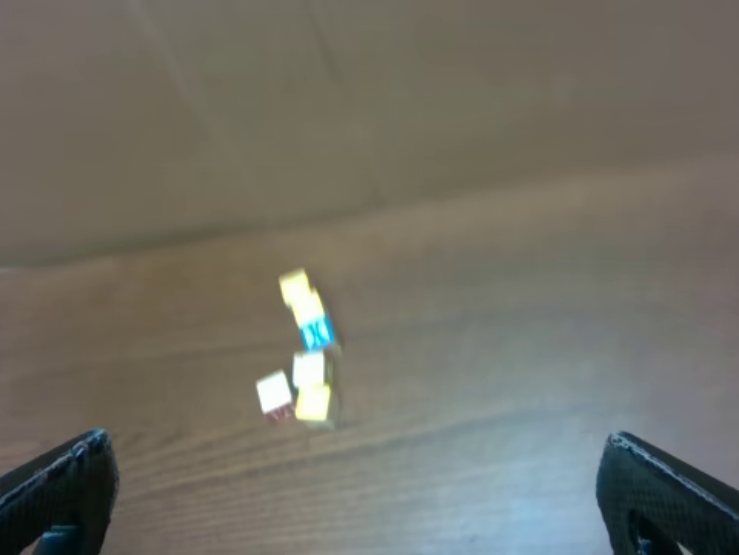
what is distance of the spot at pixel (510, 164) to the camera
Give it in centimeters.
52.9 cm
Let me check the distance from the spot at pixel (374, 358) to the spot at pixel (656, 261). Give it in centimeters.
27.6 cm
Which sits closer to the camera, the spot at pixel (451, 34) or the spot at pixel (374, 358), in this frame?
The spot at pixel (451, 34)
The spot at pixel (713, 511) or the spot at pixel (656, 261), which one's closer?
The spot at pixel (713, 511)
Roughly how far is the spot at pixel (451, 34) from the spot at pixel (271, 407) in the actual scene, in centimeters?
36.0 cm
Give the depth of the spot at pixel (271, 407) relative to the camera. Give it in centimeters.
46.2 cm
Give the 3D distance separating the spot at pixel (713, 511) and the spot at pixel (357, 111). Give it in centimeters.
45.3 cm
Is the gap between the camera and the spot at pixel (357, 111) smaller than 110 cm? (Y/N)
Y
